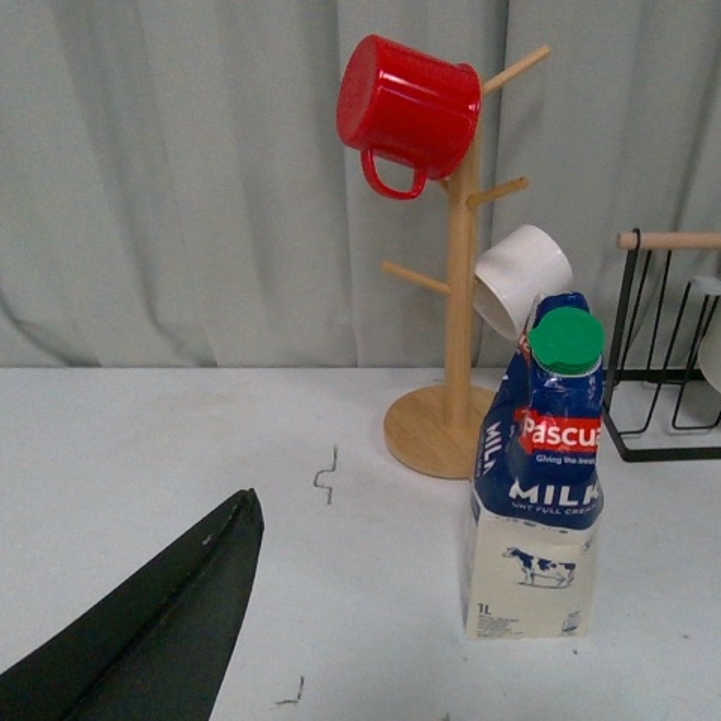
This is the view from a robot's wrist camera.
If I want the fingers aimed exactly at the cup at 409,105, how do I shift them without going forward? 27 mm left and 29 mm up
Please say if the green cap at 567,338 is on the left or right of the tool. right
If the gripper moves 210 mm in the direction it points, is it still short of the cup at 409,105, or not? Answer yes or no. yes
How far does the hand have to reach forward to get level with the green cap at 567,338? 156 mm
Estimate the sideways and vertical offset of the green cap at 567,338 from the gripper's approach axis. 46 mm right and 50 mm down
